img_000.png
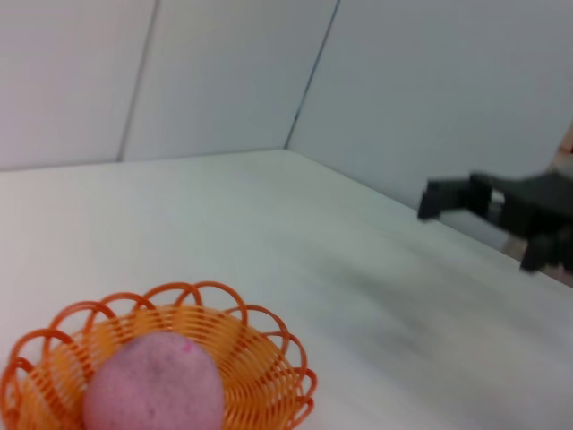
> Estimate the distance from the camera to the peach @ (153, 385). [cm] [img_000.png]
23.7
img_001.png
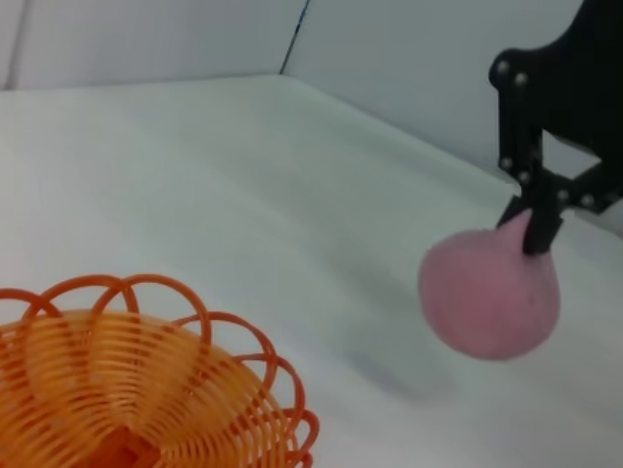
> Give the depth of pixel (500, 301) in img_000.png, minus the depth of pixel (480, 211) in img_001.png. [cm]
-11.6
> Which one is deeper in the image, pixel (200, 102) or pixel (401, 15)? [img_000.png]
pixel (401, 15)
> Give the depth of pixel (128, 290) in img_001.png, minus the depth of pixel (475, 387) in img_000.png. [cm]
-10.0
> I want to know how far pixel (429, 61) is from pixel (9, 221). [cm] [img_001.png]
53.4
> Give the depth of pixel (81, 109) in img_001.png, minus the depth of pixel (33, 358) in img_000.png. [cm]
30.9
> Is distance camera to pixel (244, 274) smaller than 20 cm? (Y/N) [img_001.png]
N
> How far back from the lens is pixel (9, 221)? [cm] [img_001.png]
43.4
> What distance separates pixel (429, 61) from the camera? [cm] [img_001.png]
86.7
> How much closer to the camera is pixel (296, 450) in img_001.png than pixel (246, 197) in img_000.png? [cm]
34.2
